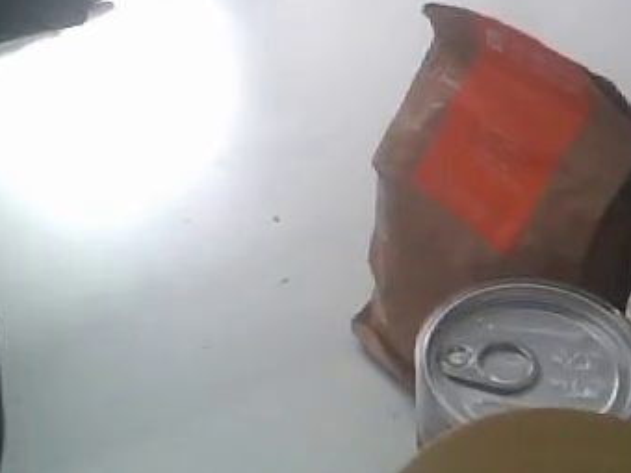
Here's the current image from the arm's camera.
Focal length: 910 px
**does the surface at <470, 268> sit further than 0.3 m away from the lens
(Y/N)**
Y

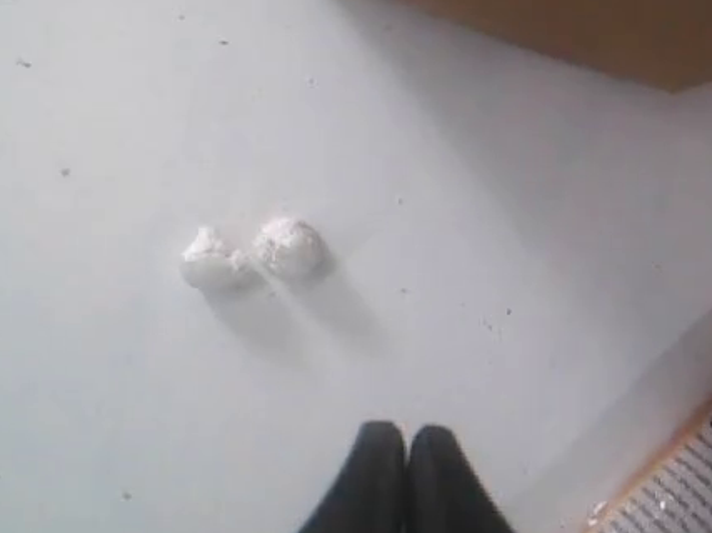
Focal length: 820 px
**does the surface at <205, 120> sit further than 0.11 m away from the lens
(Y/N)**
Y

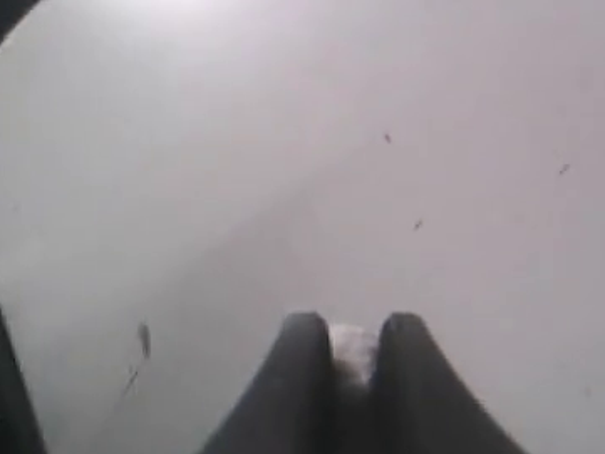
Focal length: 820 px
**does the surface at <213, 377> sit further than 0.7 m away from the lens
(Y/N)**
N

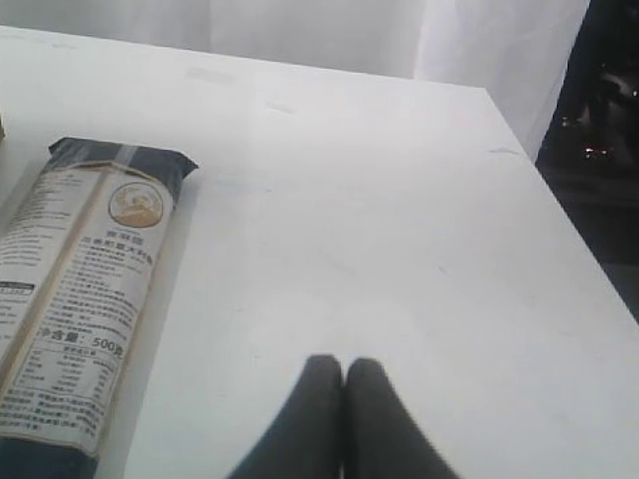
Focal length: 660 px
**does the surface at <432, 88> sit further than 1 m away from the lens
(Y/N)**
N

